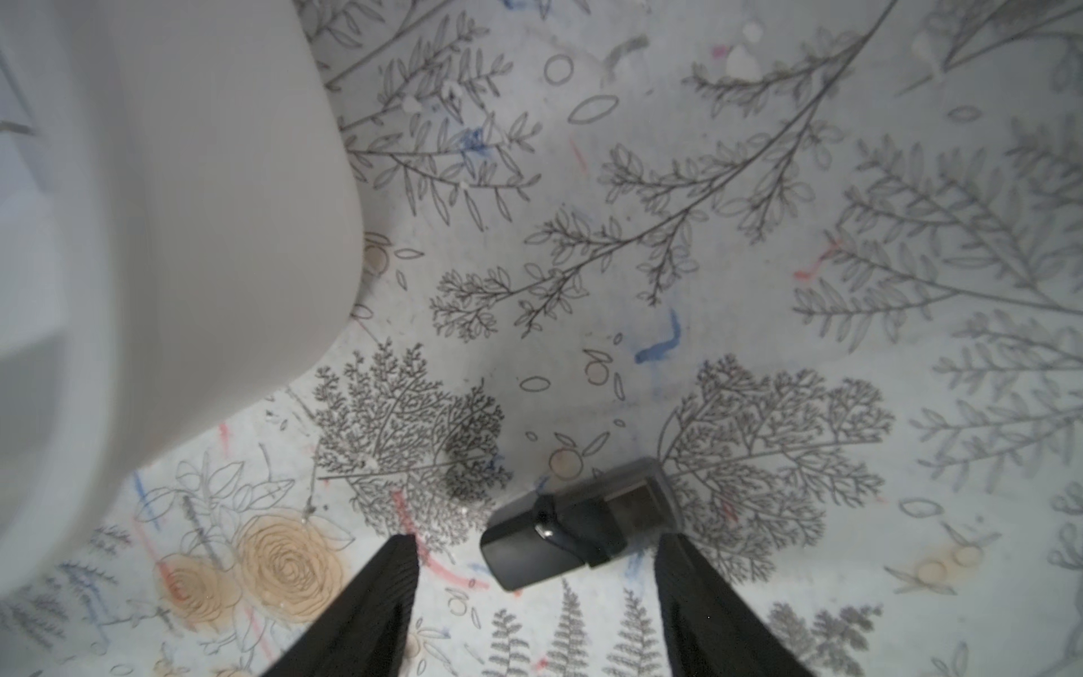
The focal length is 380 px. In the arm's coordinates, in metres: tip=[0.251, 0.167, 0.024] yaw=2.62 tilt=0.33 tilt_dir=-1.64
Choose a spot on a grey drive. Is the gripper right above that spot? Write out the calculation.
Grey drive: pixel (576, 518)
Where the gripper would land: (541, 540)
Gap right in the image ≈ 0.009 m
Gap up in the image ≈ 0.006 m
Image right, in the arm's axes = (cos(yaw), sin(yaw)) = (cos(2.62), sin(2.62)) = (-0.867, 0.498)
Image up, in the arm's axes = (-sin(yaw), cos(yaw)) = (-0.498, -0.867)
Move = gap right × image right + gap up × image up = 0.009 × (-0.867, 0.498) + 0.006 × (-0.498, -0.867) = (-0.011, -0.001) m
Goal = tip + move = (0.251, 0.167) + (-0.011, -0.001) = (0.240, 0.166) m
Length of the move = √((-0.011)² + (-0.001)²) = 0.011 m
Lined up (within 0.02 m)? 0.011 < 0.02, so yes
